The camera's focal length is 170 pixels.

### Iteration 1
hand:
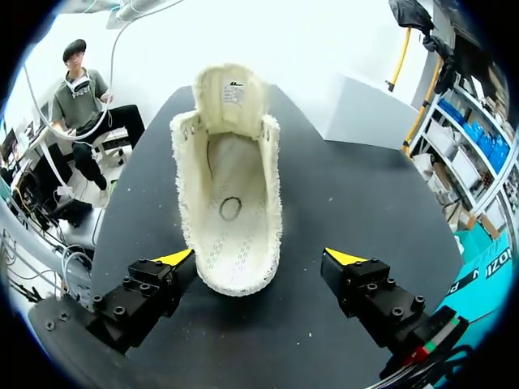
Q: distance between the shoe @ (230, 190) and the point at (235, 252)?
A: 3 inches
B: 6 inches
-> A
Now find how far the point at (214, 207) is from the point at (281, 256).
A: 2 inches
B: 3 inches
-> B
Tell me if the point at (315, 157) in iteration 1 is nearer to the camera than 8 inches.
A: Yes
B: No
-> B
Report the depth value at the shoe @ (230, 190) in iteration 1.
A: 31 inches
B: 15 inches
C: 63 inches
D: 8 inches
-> D

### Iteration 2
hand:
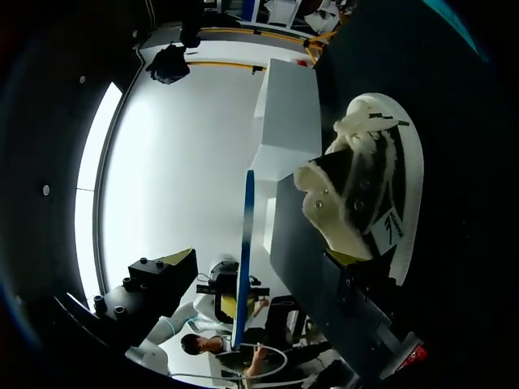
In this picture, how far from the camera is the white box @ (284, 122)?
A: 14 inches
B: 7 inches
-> A
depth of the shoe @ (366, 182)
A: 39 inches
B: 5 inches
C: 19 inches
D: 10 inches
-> B
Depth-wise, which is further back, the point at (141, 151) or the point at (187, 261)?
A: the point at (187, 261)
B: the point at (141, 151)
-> B

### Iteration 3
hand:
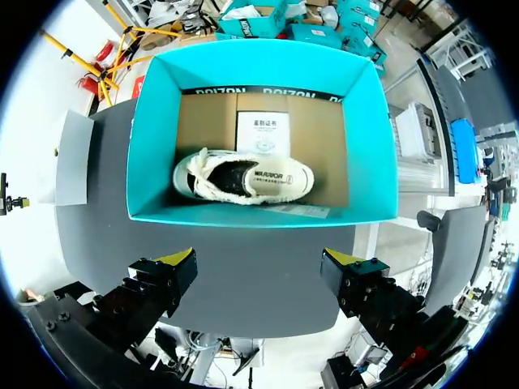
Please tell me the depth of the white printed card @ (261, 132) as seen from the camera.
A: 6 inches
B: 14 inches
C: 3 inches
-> B
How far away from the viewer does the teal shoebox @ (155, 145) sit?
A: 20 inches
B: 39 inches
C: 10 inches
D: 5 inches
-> C
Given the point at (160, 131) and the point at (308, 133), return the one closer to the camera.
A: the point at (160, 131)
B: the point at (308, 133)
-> A
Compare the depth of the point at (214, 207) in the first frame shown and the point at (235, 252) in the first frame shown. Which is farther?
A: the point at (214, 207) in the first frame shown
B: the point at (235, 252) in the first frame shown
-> A
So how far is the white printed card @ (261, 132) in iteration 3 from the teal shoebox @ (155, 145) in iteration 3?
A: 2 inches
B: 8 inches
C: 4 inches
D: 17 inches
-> B

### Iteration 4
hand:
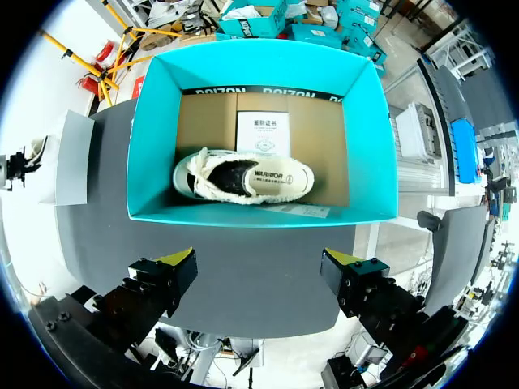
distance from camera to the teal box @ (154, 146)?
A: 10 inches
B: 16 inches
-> A
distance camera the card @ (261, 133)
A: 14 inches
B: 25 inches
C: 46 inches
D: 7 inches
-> A
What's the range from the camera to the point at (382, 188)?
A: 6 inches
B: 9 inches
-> B
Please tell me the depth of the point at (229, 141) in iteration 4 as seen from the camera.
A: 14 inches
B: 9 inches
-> A
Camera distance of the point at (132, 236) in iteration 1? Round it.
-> 6 inches
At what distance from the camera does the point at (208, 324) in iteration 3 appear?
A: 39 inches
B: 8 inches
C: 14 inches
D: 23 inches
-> C
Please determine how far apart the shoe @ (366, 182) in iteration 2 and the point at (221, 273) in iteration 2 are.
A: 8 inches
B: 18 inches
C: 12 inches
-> C
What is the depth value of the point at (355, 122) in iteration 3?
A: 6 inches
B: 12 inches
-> B
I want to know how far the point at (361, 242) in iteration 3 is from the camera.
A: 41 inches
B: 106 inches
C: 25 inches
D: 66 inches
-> A
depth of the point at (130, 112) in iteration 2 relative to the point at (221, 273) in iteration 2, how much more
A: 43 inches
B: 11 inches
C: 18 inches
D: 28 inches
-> A
